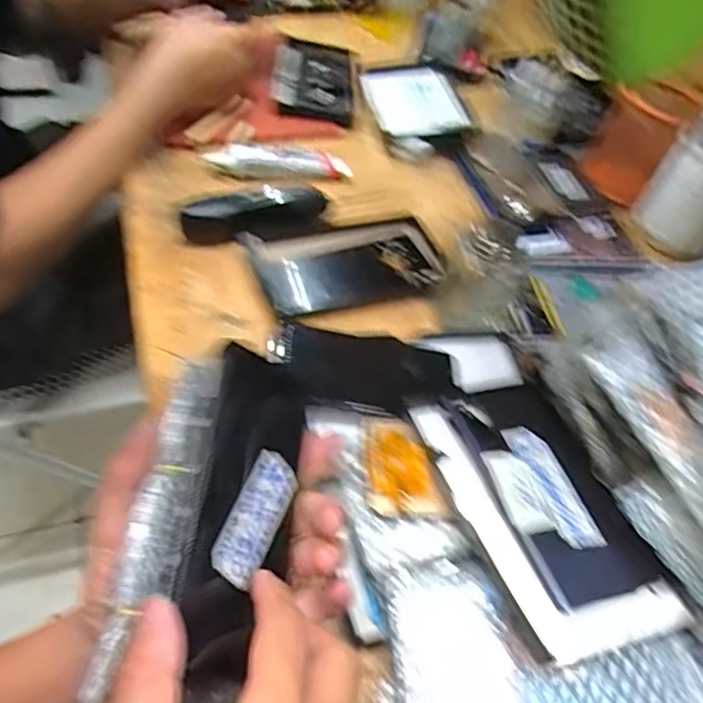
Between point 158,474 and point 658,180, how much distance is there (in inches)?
21.49

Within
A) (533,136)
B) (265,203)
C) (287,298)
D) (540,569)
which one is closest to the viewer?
(540,569)

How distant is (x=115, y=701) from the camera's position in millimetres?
213

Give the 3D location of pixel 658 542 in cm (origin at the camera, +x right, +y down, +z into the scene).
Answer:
(16.6, 10.4, 33.2)

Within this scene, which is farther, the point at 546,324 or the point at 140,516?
the point at 546,324

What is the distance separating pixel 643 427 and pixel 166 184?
1.498ft

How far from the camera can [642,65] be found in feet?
0.917

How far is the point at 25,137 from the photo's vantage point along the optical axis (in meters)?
0.721

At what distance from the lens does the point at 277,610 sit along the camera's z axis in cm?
25.1

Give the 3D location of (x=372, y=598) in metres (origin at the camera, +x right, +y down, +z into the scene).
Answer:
(0.012, 0.141, 0.340)

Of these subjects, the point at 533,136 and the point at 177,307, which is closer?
the point at 177,307

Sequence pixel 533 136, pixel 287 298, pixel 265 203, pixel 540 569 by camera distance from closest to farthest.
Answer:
pixel 540 569 < pixel 287 298 < pixel 265 203 < pixel 533 136

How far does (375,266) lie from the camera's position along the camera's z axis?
0.535 m

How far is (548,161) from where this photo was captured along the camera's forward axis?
655 millimetres

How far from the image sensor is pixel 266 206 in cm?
52.8

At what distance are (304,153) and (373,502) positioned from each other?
1.202 feet

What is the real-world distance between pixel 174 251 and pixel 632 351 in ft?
1.216

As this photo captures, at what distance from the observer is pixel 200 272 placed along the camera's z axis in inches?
20.52

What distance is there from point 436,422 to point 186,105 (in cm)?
43.8

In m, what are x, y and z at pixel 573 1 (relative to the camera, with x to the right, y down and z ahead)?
(0.095, -0.151, 0.263)

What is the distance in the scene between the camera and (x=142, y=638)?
22.8 cm

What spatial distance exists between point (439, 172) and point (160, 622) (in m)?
0.525

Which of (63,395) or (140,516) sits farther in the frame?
(63,395)
